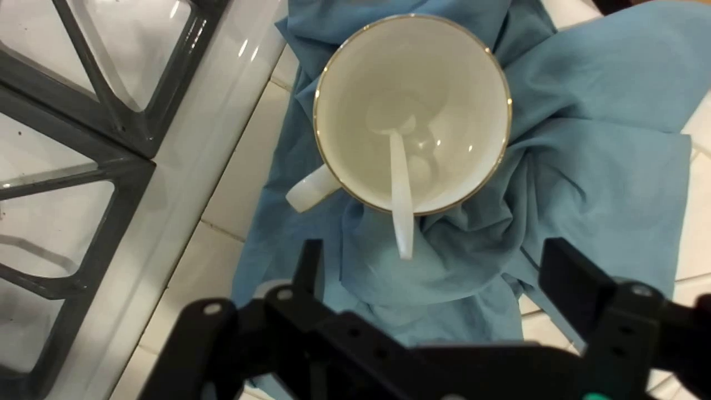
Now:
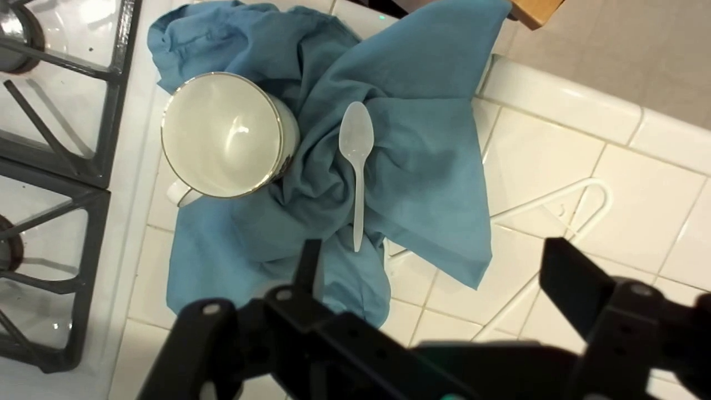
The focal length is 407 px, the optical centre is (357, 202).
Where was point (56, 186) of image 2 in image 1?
[77, 142]
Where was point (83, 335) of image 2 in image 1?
[62, 357]
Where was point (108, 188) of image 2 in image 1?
[153, 158]
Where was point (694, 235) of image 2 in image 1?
out of view
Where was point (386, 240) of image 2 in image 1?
[524, 294]
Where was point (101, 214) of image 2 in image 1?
[136, 193]
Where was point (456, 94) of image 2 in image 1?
[663, 124]
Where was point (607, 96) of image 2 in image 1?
out of view
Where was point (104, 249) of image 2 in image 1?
[126, 243]
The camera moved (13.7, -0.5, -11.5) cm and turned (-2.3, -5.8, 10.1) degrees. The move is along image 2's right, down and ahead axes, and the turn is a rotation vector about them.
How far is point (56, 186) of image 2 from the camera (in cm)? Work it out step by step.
In image 1: (77, 142)
Lens distortion: small
Without the rotation = (77, 142) rotated by (2.3, 5.8, -10.1) degrees = (126, 173)
Disparity in x = 126 - 56 = 70 px
Pixels from centre = 126 - 357 = -231 px
Depth = (focal length × move right - pixels from centre × move ahead) / disparity = (407 × 13.7 - (-231) × (-11.5)) / 70 = (5575.9 - 2656.5) / 70 = 2919.4 / 70 = 41.7 cm
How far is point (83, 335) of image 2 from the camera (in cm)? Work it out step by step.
In image 1: (62, 357)
Lens distortion: small
Without the rotation = (62, 357) rotated by (2.3, 5.8, -10.1) degrees = (152, 372)
Disparity in x = 152 - 83 = 69 px
Pixels from centre = 152 - 357 = -205 px
Depth = (focal length × move right - pixels from centre × move ahead) / disparity = (407 × 13.7 - (-205) × (-11.5)) / 69 = (5575.9 - 2357.5) / 69 = 3218.4 / 69 = 46.6 cm
